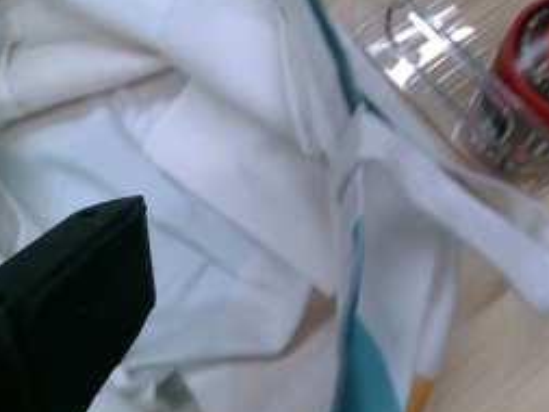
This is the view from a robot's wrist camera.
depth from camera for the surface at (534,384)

22.3 centimeters

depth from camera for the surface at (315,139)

20.7 centimeters

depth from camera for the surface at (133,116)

29.6 centimeters

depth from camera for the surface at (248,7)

25.6 centimeters

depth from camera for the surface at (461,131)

26.7 centimeters

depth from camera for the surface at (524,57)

18.9 centimeters

